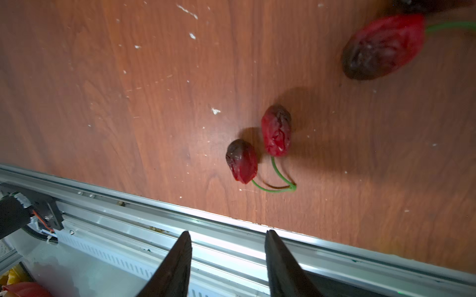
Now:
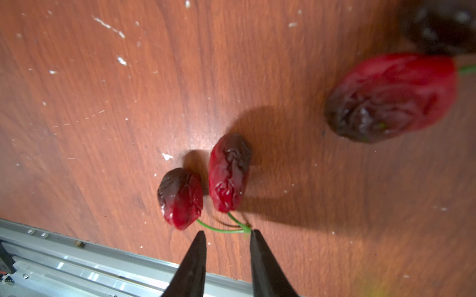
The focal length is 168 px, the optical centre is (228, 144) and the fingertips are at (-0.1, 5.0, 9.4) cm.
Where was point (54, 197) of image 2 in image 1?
[114, 154]
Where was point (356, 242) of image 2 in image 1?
[365, 179]
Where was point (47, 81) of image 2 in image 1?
[131, 54]
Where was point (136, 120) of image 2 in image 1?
[195, 82]
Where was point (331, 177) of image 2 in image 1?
[345, 122]
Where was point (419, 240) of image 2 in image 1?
[416, 175]
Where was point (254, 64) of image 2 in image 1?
[291, 35]
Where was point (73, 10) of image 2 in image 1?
[162, 0]
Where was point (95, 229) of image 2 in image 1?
[143, 182]
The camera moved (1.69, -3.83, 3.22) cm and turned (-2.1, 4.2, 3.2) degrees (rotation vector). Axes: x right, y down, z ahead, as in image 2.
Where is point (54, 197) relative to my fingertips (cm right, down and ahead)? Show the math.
Match in image 1: (114, 154)
Lens distortion: small
Corrected for the turn = (114, 154) rotated by (2.1, -4.2, -3.2) degrees = (96, 155)
Parallax in x = 96 - 54 = 42 px
Pixels from centre = 96 - 228 = -132 px
Depth = (focal length · move right - pixels from centre · move ahead) / parallax = (168 · 1.69 - (-132) · 3.22) / 42 = (283.92 - (-425.04)) / 42 = 708.96 / 42 = 16.9 cm
Right of the camera ≈ -17.5 cm
Down from the camera ≈ 5.1 cm
Offset = (right, down, depth) - fingertips = (-17.5, 5.1, 16.9) - (-0.1, 5.0, 9.4) = (-17.4, 0.1, 7.5) cm
Between the fingers? no
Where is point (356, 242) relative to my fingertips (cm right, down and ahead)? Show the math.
Match in image 1: (365, 179)
Lens distortion: small
Corrected for the turn = (365, 179) rotated by (2.1, -4.2, -3.2) degrees = (346, 164)
Parallax in y = 164 - 242 = -78 px
Pixels from centre = 164 - 144 = 20 px
Depth = (focal length · move down - pixels from centre · move ahead) / parallax = (168 · (-3.83) - 20 · 3.22) / (-78) = (-643.44 - 64.4) / (-78) = -707.84 / (-78) = 9.1 cm
Right of the camera ≈ 6.9 cm
Down from the camera ≈ 5.0 cm
Offset = (right, down, depth) - fingertips = (6.9, 5.0, 9.1) - (-0.1, 5.0, 9.4) = (7.0, 0.0, -0.3) cm
Between the fingers? no
